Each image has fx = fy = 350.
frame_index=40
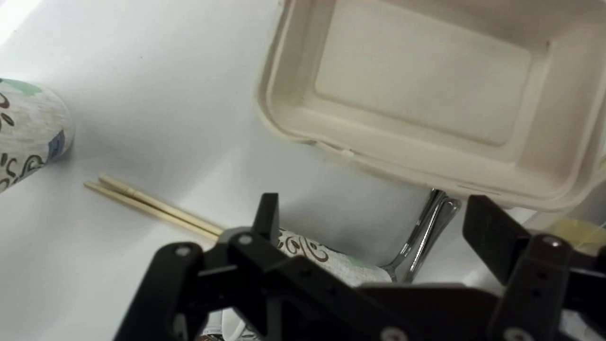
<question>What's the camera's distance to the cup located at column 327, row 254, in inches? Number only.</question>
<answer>10</answer>
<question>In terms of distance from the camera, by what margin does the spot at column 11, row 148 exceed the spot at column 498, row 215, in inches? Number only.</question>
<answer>2</answer>
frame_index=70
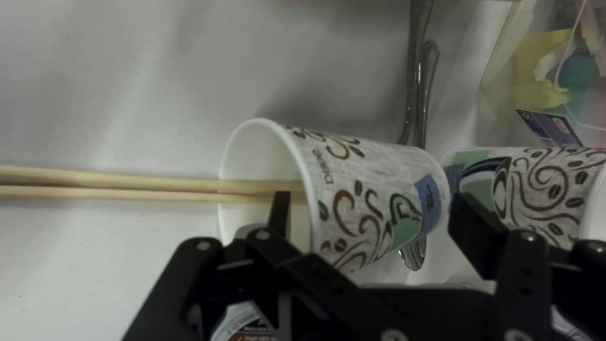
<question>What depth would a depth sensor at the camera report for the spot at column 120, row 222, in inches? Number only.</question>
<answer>7</answer>
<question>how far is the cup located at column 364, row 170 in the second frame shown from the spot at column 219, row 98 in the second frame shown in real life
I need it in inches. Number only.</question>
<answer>4</answer>
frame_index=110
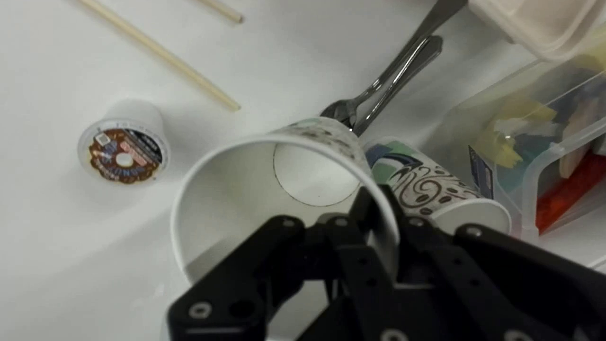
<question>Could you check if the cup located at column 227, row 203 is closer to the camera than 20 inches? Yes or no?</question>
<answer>yes</answer>
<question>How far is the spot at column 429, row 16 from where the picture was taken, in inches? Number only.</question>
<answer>10</answer>
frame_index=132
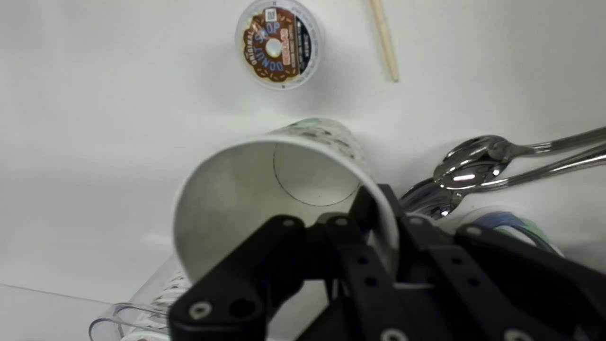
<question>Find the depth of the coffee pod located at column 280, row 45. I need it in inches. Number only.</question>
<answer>8</answer>
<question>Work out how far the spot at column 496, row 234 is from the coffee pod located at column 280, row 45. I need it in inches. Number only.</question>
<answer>6</answer>
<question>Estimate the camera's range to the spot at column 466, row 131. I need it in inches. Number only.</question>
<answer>9</answer>
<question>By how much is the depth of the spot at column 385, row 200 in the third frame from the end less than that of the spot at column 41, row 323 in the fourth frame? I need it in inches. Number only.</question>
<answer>12</answer>
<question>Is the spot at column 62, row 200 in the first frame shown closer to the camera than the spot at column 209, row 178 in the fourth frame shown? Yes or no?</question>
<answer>no</answer>
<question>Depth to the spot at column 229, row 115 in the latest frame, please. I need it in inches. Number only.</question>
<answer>11</answer>
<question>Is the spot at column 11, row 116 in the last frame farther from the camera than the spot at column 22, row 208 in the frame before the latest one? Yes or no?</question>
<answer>yes</answer>
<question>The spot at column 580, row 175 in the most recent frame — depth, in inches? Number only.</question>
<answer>9</answer>
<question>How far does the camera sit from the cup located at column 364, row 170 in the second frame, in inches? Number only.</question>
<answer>6</answer>
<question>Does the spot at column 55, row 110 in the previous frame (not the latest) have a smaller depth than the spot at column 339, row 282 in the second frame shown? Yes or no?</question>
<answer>no</answer>
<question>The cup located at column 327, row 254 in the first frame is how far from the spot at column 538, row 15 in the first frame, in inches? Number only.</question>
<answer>9</answer>
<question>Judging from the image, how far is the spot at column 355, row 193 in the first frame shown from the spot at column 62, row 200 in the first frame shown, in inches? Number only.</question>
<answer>9</answer>
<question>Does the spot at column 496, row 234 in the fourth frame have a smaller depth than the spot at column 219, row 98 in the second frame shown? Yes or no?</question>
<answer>yes</answer>
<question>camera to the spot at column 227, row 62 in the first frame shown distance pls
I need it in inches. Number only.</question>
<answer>10</answer>
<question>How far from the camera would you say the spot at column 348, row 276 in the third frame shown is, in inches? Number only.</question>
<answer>4</answer>
